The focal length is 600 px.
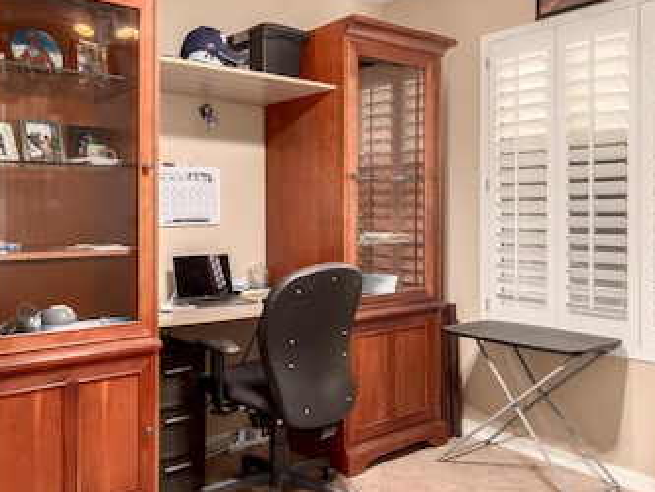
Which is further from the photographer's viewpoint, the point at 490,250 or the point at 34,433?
the point at 490,250

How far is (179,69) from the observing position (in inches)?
106

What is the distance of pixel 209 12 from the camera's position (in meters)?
3.22

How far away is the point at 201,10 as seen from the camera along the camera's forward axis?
125 inches

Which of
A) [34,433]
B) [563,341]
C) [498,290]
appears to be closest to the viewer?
[34,433]

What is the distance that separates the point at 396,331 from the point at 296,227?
2.54 ft

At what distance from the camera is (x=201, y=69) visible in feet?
8.83

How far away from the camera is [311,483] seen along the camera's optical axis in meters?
2.68

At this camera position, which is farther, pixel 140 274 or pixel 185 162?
pixel 185 162

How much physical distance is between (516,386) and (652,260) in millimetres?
1001

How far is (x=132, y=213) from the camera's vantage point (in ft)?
7.63

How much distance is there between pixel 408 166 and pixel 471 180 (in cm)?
44

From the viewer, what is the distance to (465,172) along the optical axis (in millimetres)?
3664

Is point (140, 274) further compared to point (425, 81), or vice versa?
point (425, 81)

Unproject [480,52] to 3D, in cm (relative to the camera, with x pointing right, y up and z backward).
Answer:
(87, 112, -353)

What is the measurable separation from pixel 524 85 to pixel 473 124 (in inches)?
14.8

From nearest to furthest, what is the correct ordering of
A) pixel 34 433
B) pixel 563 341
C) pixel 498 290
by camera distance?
pixel 34 433, pixel 563 341, pixel 498 290

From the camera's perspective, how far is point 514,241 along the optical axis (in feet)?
11.2

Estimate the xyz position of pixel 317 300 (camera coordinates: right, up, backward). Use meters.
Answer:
(-0.05, -0.21, -2.40)

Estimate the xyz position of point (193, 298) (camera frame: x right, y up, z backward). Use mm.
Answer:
(-697, -268, -3075)

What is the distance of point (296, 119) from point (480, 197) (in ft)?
3.82

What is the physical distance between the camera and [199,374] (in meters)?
2.78

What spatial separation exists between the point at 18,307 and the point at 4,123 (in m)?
0.68
